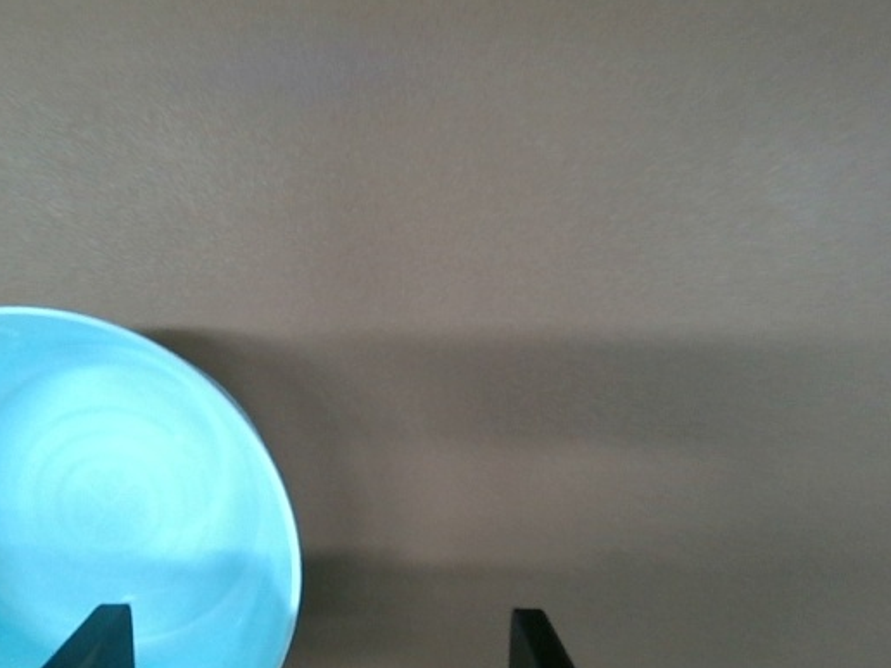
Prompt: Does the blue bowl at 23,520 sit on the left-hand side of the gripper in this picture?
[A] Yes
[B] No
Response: A

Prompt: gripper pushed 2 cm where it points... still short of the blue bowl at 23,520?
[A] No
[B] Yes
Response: B

